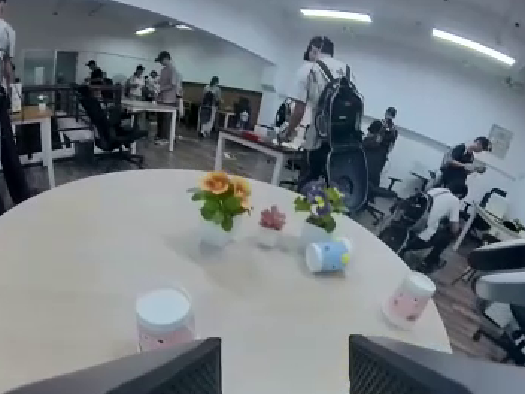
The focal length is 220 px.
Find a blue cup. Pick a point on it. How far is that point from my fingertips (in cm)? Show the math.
Where the fingertips would meet: pixel (303, 335), depth ≈ 11.0 cm
Blue cup: pixel (325, 255), depth ≈ 41.5 cm
Forward = object depth − fingertip depth = 41.5 − 11.0 = 30.5 cm
Right of the fingertips ≈ 6.3 cm
Down from the fingertips ≈ -0.8 cm
Total distance = √(forward² + right² + down²) = √(30.5² + 6.3² + (-0.8)²) = 31.2 cm
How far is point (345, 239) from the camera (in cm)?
44.5
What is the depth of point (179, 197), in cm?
57.2
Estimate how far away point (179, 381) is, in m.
0.063
